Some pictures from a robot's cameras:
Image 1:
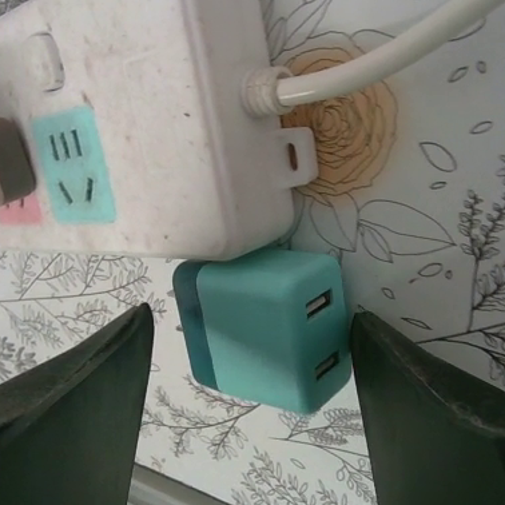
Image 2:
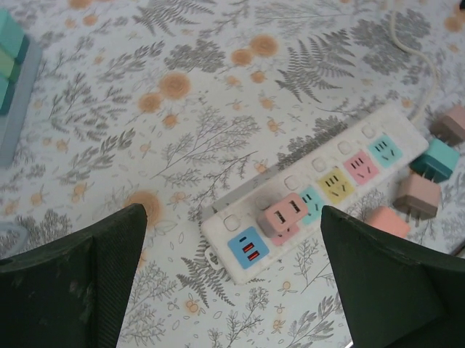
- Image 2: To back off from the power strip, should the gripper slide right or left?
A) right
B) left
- B)
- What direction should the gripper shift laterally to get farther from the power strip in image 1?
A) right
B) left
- A)
